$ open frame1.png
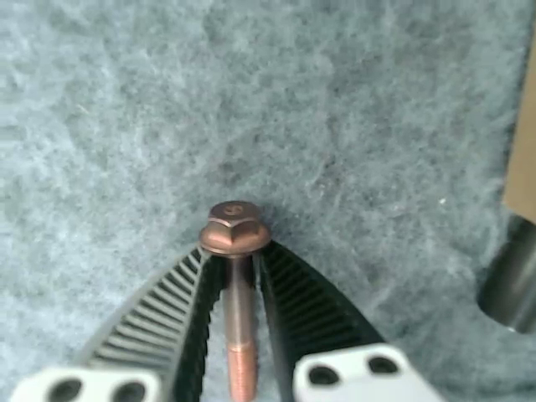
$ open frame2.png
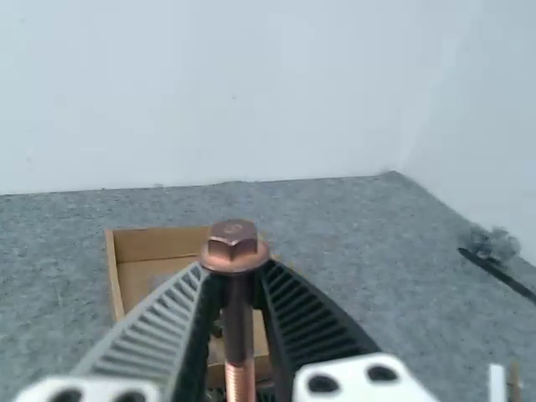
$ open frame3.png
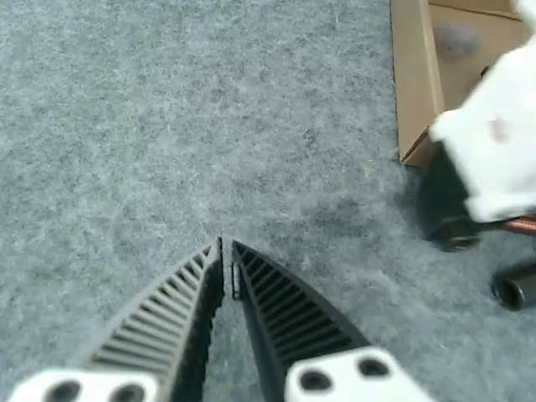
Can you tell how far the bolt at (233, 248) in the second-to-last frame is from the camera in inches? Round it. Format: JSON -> {"answer_in": 4}
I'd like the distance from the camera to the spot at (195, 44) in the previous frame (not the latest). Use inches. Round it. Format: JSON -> {"answer_in": 17}
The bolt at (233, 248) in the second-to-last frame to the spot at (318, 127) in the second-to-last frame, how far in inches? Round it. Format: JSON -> {"answer_in": 21}
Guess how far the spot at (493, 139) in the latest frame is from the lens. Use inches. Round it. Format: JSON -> {"answer_in": 5}
